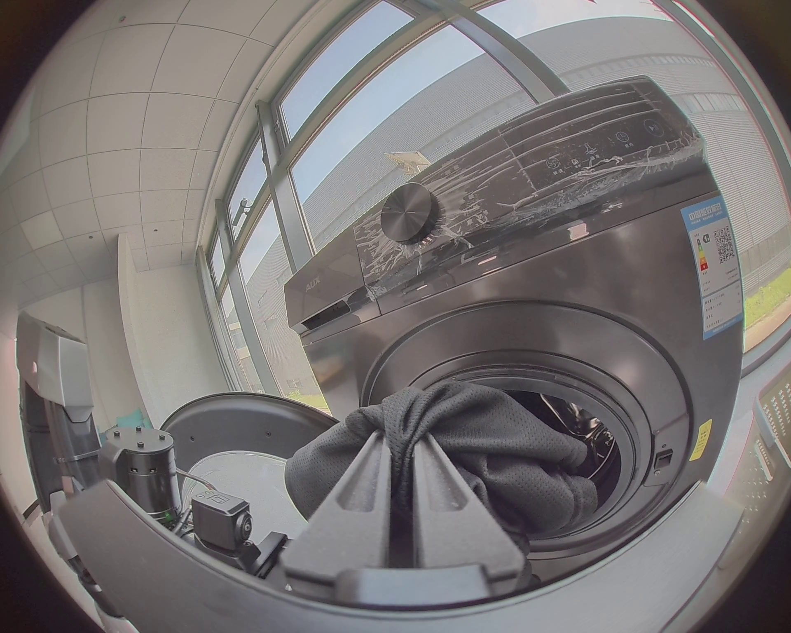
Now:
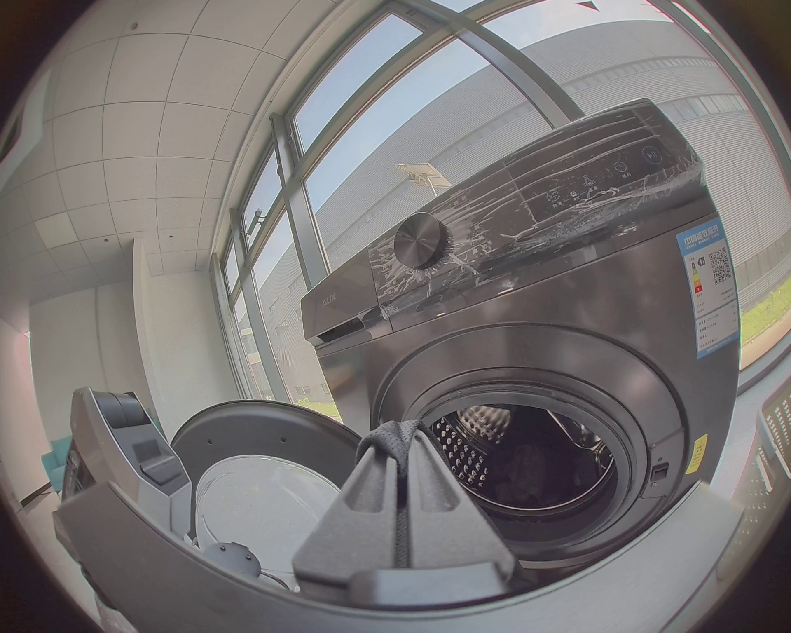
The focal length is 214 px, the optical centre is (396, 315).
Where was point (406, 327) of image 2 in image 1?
[394, 308]
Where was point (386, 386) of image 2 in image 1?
[375, 375]
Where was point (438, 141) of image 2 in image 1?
[427, 126]
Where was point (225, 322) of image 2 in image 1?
[213, 316]
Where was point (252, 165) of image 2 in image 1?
[237, 154]
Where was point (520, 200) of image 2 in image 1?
[517, 167]
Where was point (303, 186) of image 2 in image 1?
[289, 174]
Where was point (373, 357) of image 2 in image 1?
[361, 344]
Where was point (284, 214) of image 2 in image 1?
[270, 203]
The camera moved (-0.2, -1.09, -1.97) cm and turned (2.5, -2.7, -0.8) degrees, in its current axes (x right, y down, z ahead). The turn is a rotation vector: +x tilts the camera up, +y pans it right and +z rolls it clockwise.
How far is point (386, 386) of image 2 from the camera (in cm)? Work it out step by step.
Match in image 1: (375, 375)
Lens distortion: small
Without the rotation = (375, 375) rotated by (-2.5, 2.7, 0.8) degrees = (384, 385)
Parallax in x = 384 - 386 = -2 px, too small to triangulate
Depth ≈ 30.0 cm
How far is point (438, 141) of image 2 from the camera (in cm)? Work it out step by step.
Match in image 1: (427, 126)
Lens distortion: too large to triangulate
Depth ≈ 79.3 cm
